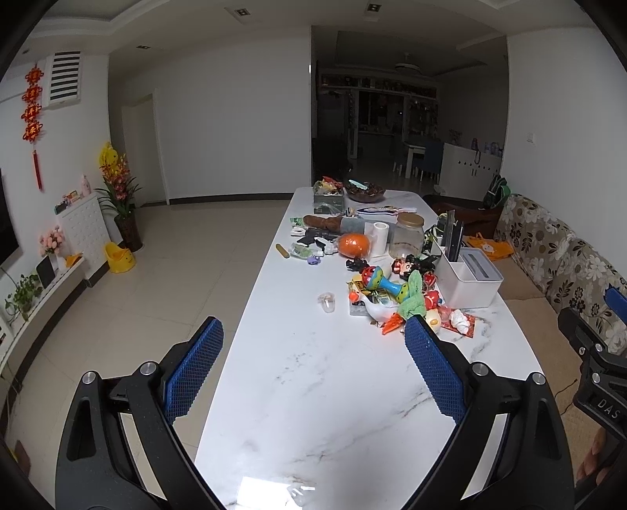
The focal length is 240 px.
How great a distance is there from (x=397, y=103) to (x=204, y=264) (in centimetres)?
585.3

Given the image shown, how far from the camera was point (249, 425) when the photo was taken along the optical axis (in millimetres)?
347

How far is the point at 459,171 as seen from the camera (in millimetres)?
3002

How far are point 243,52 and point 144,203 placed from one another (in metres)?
2.951

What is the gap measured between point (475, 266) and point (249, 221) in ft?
8.441

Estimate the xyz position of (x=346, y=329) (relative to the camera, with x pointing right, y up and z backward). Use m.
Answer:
(0.074, -0.178, -0.552)

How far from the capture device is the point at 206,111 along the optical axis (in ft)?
8.779

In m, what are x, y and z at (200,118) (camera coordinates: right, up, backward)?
(-1.616, 1.916, -2.721)

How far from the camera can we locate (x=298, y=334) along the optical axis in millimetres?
540

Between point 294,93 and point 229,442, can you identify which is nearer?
point 229,442

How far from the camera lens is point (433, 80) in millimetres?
4565

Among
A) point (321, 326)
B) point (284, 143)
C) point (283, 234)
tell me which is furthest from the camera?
point (284, 143)

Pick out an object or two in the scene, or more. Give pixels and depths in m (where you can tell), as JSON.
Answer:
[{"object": "white organiser box", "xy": [468, 281], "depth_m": 0.531}, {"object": "glass jar", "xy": [408, 235]}, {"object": "long white marble table", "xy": [314, 392], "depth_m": 0.413}, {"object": "small clear plastic cup", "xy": [327, 301]}, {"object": "green cloth", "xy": [414, 302], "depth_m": 0.510}, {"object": "bowl", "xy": [365, 195], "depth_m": 1.227}]

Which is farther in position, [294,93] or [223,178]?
[223,178]

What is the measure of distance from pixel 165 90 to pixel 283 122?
1.945 meters

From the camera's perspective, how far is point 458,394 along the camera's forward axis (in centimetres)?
6.5

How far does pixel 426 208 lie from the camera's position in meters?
1.231

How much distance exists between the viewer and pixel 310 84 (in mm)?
2536
